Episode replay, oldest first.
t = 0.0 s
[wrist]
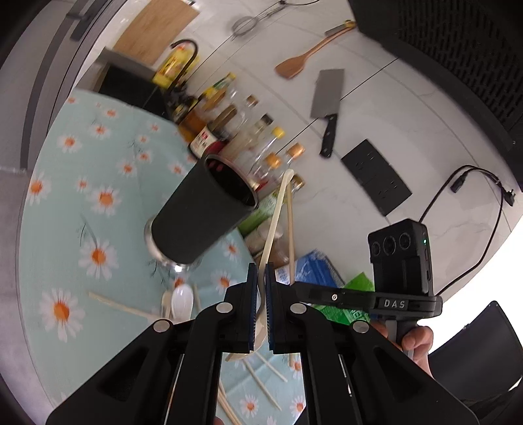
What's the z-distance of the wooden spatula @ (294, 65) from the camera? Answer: The wooden spatula @ (294, 65) sits about 0.525 meters away.
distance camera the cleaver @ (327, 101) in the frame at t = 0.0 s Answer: The depth is 0.466 meters.
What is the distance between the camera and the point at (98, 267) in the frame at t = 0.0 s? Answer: Roughly 0.195 meters.
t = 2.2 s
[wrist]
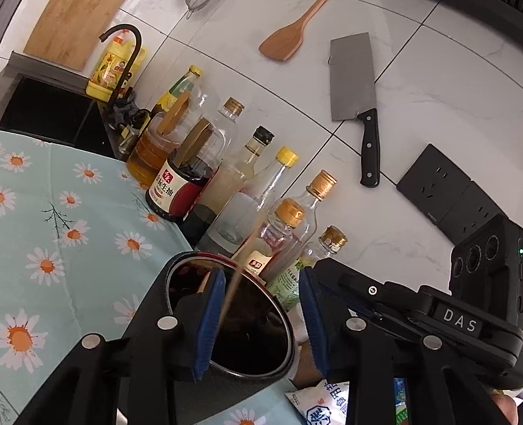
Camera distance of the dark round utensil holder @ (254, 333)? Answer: The depth is 0.200 meters.
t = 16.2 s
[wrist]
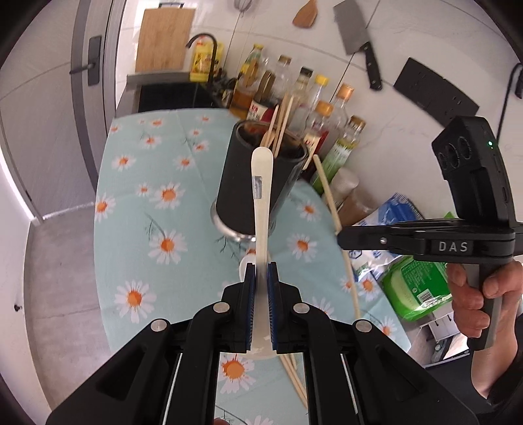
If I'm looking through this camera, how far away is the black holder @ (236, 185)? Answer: Maybe 0.265 meters.
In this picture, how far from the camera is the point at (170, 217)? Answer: It's roughly 0.320 meters from the lens.
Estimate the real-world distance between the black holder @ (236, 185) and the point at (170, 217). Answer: I get 0.141 meters.
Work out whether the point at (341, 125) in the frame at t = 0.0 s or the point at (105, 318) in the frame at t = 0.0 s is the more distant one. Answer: The farther one is the point at (341, 125) in the frame at t = 0.0 s.
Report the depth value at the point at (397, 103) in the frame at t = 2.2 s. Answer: Maybe 0.359 meters.
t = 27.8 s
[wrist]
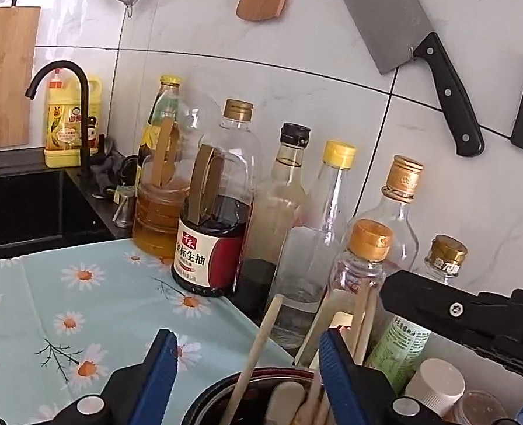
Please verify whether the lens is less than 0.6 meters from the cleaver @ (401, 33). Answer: Yes
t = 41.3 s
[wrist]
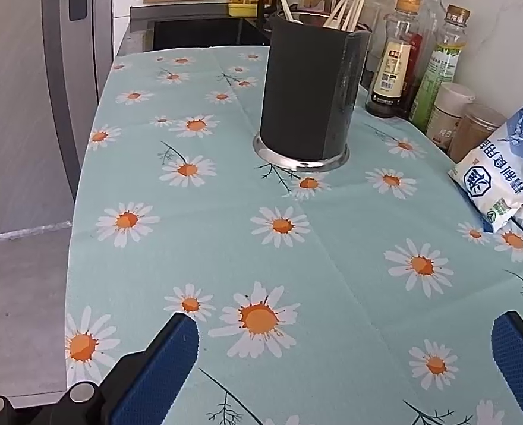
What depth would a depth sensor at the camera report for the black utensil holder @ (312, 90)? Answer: It's about 0.363 meters away.
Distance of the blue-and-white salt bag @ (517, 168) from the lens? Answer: Somewhere near 0.351 meters.
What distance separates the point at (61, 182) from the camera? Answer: Maybe 1.429 meters.
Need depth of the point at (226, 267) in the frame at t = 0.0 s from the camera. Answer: The depth is 0.401 meters.
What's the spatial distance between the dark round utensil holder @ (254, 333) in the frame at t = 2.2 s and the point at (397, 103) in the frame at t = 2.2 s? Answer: Around 0.393 meters, point to point.
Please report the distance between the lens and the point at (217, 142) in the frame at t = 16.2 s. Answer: Maybe 0.500 meters.
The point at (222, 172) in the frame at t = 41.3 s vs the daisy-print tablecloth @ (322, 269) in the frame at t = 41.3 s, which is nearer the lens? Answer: The daisy-print tablecloth @ (322, 269) in the frame at t = 41.3 s is closer to the camera.
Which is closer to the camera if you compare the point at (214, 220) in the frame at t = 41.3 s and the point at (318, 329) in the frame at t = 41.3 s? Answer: The point at (318, 329) in the frame at t = 41.3 s.
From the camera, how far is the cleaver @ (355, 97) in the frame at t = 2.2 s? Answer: Approximately 0.386 meters.
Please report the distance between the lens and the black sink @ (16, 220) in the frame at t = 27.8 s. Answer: Around 0.776 meters.
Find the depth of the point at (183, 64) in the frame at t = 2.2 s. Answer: It's 0.685 meters away.
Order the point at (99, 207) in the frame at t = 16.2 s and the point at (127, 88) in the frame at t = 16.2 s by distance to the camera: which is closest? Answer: The point at (99, 207) in the frame at t = 16.2 s, it seems.
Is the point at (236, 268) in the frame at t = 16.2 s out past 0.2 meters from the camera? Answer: Yes
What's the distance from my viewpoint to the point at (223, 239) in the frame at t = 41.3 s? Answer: I'd estimate 0.327 meters.
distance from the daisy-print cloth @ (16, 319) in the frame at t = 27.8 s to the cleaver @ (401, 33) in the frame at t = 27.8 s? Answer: Estimated: 0.539 meters.
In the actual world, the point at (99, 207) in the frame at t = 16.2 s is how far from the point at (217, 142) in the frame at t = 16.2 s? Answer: approx 0.337 meters
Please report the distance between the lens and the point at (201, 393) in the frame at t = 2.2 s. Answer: That's 0.125 meters.
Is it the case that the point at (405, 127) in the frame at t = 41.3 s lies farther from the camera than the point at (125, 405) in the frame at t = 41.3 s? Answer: Yes
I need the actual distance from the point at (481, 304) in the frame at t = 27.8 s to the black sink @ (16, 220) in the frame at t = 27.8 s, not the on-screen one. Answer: roughly 0.976 meters
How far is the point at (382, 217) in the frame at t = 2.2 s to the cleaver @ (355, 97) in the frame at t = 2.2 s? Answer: Straight line: 0.204 meters.
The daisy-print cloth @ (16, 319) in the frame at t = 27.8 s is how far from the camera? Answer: I'd say 0.344 meters.
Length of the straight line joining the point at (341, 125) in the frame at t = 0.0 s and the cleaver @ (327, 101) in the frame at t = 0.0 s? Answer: About 0.081 meters apart.
